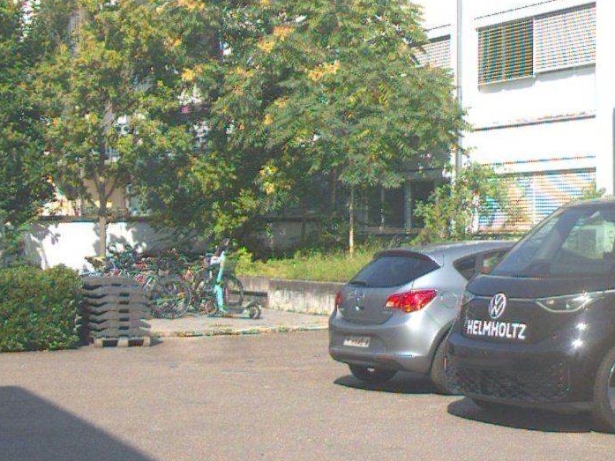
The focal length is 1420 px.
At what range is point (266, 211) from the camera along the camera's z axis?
29595mm

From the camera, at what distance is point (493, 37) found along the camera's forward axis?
31.5m

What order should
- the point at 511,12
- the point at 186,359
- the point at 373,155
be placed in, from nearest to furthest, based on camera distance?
the point at 186,359 < the point at 373,155 < the point at 511,12

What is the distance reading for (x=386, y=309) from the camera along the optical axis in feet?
46.6

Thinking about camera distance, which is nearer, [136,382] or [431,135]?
[136,382]

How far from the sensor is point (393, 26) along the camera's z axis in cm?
3020

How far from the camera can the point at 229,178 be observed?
99.8 feet

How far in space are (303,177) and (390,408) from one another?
1678 centimetres

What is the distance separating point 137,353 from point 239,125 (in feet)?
33.8

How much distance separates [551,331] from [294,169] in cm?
1838

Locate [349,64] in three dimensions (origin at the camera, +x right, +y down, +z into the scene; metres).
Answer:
(0.86, -3.22, 29.05)

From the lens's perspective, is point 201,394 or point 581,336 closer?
point 581,336

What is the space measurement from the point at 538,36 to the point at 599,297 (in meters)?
18.5

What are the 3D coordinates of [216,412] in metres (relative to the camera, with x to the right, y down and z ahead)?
(-0.80, 1.54, 12.76)

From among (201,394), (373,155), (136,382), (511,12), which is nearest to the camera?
(201,394)

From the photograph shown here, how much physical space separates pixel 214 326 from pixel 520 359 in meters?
12.1

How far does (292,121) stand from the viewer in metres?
27.6

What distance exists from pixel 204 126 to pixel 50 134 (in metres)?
5.10

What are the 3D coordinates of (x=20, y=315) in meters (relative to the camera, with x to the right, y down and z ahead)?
(-3.88, 1.10, 19.74)

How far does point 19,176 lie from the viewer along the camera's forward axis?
107 ft

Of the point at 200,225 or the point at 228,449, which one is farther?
the point at 200,225

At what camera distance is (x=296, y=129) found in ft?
90.8

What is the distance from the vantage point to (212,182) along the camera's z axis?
101 ft
